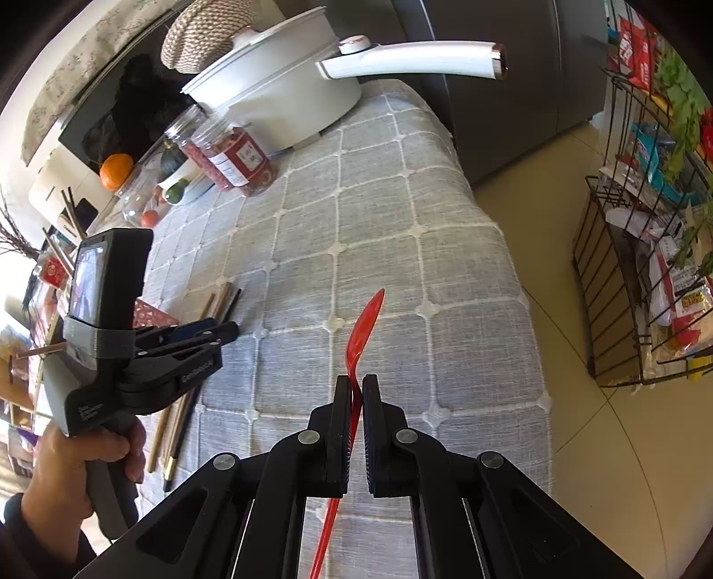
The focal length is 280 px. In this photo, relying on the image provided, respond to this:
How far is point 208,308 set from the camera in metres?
0.273

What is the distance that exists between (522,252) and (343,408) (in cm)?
53.3

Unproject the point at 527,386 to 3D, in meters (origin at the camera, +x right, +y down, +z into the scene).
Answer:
(0.102, 0.044, 0.139)

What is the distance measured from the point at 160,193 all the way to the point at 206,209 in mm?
230

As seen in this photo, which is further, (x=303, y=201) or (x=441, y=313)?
(x=303, y=201)

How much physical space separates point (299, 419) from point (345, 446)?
12.2 centimetres

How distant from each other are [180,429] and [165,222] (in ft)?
1.341

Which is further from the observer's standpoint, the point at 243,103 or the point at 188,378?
the point at 243,103

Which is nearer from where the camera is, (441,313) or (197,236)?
(441,313)

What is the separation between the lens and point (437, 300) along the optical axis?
18.2 centimetres

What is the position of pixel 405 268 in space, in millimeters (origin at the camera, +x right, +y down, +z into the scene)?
(35, -34, 202)

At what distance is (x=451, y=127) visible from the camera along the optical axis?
1.290ft

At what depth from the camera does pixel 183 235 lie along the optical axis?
363 millimetres

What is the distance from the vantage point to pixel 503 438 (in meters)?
0.132

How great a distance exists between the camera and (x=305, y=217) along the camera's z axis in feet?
0.870

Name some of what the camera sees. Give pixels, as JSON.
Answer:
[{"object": "red spoon", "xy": [366, 325]}]

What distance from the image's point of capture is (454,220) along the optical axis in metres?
0.201

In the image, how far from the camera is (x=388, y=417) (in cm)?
9.1
